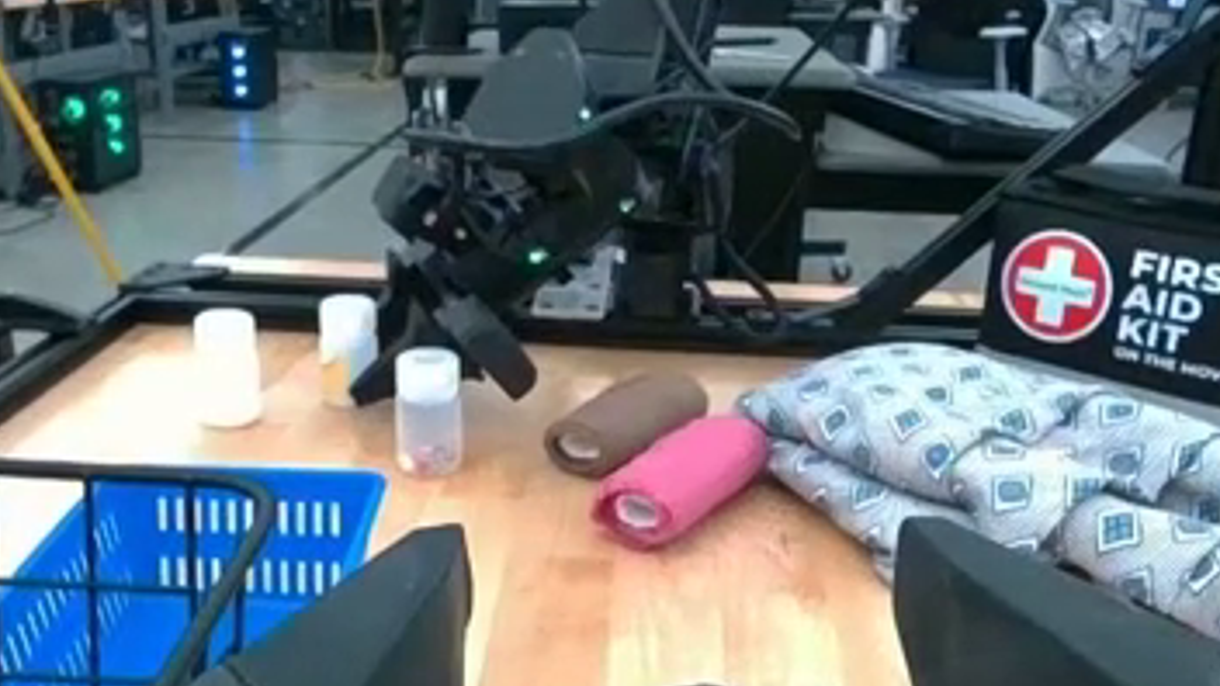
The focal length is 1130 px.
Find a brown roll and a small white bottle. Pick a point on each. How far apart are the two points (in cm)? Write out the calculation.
Brown roll: pixel (590, 441), depth ≈ 57.2 cm
Small white bottle: pixel (428, 372), depth ≈ 56.1 cm
Offset in the image plane ≈ 8.9 cm
Depth offset = 57.2 − 56.1 = 1.1 cm
Total distance = √(offset in the image plane² + depth offset²) = √(8.9² + 1.1²) = 9.0 cm
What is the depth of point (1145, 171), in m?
0.66
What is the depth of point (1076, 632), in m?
0.08
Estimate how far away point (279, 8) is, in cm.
510.1
